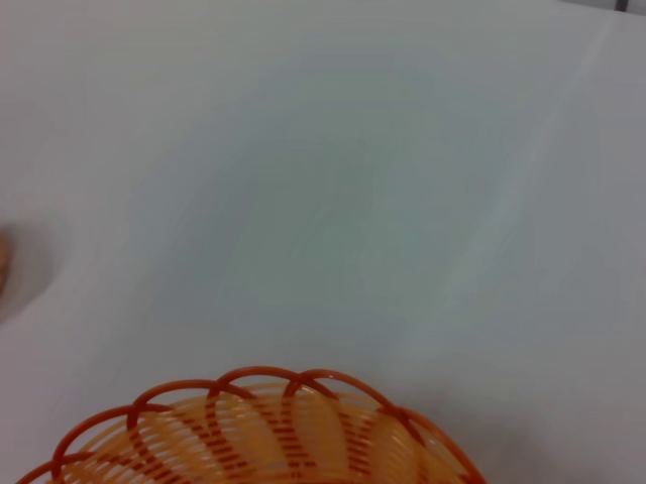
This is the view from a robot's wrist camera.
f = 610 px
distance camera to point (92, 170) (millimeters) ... 365
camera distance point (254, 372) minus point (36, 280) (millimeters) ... -56
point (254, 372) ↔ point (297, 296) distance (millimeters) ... 41
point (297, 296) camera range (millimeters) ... 294
